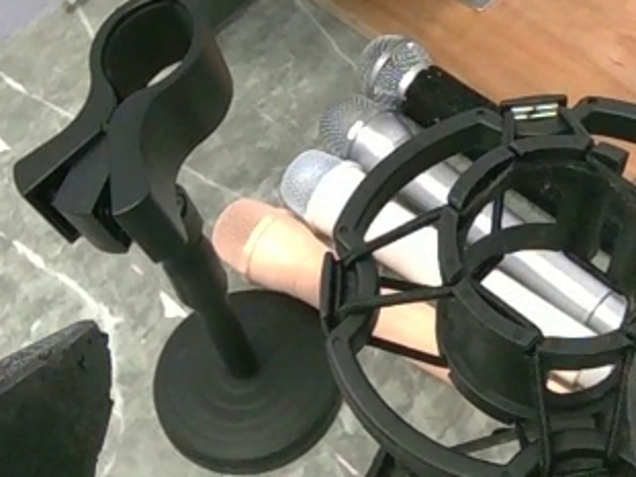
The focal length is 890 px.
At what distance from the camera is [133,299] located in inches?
22.10

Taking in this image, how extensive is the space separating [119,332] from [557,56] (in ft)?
1.127

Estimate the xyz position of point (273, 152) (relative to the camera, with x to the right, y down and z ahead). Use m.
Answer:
(-0.029, -0.058, 0.609)

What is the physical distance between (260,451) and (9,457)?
1.243 feet

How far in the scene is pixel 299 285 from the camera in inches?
20.40

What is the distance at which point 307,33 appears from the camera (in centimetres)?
66.4

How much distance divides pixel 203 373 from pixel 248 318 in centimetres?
4.1

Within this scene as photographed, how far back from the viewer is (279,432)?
48.6 centimetres

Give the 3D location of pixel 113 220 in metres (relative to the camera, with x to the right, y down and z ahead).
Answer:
(-0.072, -0.007, 0.324)

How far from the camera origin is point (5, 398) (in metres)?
0.114

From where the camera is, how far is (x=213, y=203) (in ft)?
1.944

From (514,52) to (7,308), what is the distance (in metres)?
0.376

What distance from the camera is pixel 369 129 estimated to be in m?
0.556

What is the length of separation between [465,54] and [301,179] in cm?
16.5

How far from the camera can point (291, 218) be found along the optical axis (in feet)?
1.766

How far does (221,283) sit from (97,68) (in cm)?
12.6

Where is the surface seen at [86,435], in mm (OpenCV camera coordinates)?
(-36, 31, 142)

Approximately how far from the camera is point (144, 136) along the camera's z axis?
317 mm
